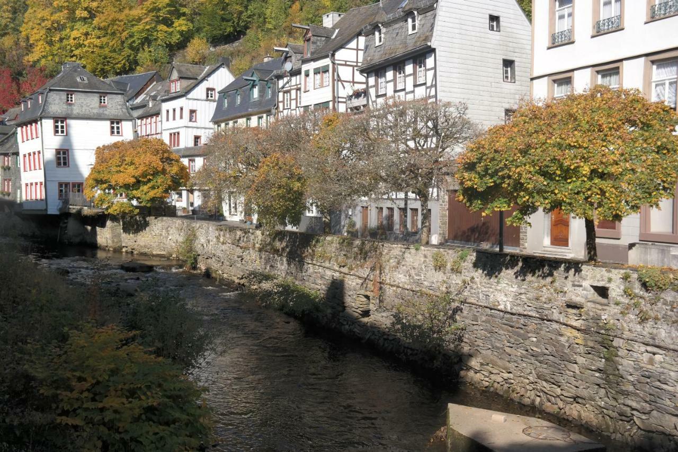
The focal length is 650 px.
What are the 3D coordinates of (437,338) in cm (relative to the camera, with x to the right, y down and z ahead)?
(300, 343, 1964)

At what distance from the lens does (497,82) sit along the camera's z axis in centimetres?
3300

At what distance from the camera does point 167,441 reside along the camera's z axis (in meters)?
9.31

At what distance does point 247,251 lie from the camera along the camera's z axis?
3312cm

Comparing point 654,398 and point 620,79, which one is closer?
point 654,398

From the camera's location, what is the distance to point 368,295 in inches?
926

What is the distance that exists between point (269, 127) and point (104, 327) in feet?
71.8

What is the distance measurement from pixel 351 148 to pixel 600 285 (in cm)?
1309

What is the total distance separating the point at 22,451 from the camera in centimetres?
833

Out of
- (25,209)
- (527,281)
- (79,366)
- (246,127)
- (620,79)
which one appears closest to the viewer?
(79,366)

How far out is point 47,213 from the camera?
5619 cm

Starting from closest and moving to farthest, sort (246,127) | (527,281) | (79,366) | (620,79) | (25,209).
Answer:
(79,366)
(527,281)
(620,79)
(246,127)
(25,209)

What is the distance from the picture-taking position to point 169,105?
6259 cm

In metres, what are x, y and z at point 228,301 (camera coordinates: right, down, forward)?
(-4.94, 3.36, 28.91)

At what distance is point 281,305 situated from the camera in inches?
1064

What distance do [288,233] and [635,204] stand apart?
17.6 metres

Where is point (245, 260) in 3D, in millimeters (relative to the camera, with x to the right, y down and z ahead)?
(-4781, 1761, 33062)

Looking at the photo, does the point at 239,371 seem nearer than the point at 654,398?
No

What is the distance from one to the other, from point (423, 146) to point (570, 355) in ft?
38.0

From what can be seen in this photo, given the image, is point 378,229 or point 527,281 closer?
point 527,281

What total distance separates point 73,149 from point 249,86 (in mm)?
18644

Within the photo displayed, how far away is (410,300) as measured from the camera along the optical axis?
21.3 meters

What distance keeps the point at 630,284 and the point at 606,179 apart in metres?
2.45
